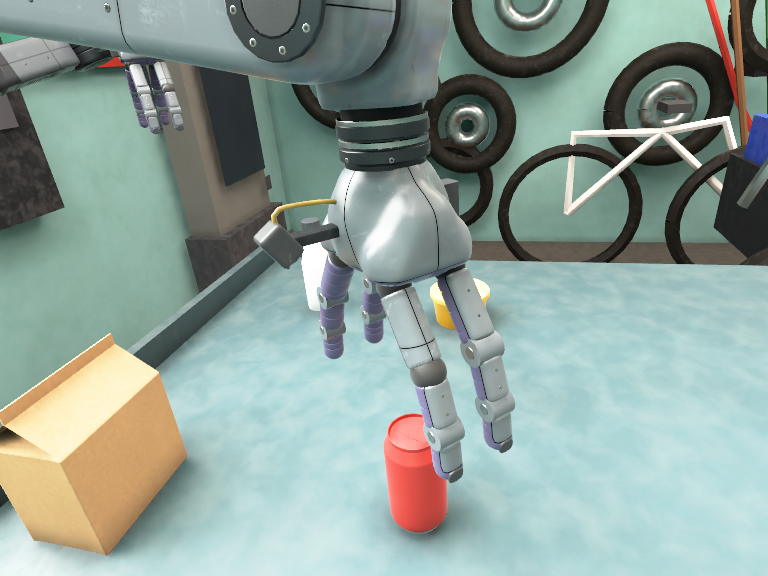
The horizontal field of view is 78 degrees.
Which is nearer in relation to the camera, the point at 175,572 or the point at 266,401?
the point at 175,572

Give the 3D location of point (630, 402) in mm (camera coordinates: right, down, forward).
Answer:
(327, 152, 634)

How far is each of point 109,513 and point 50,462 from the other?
90 millimetres

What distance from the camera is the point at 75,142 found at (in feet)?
6.44

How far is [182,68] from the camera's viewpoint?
7.300ft

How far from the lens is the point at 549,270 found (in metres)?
1.02

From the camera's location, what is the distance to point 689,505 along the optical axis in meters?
0.49

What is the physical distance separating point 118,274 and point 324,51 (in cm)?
233.0

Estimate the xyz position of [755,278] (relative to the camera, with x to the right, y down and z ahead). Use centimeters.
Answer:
(71.3, -1.8, 91.7)

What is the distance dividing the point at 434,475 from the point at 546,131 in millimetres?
3131

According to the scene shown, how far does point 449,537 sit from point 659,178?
3293 millimetres

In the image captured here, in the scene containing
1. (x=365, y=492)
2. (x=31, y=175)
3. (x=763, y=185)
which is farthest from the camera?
(x=31, y=175)

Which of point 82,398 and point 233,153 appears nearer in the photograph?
point 82,398

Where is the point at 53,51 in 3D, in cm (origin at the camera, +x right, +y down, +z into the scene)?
(-77.2, -55.2, 111.6)

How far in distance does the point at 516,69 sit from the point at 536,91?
28.4 centimetres

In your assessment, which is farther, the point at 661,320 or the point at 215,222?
the point at 215,222

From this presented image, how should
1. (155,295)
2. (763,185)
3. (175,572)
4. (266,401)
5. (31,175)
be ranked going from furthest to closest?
(155,295) → (31,175) → (763,185) → (266,401) → (175,572)

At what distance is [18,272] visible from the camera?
175.3cm

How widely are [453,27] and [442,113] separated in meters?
0.52

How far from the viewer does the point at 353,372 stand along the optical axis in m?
0.75

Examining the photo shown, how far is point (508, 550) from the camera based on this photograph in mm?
461

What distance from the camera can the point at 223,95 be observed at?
2453 mm

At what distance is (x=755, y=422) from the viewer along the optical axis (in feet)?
1.92
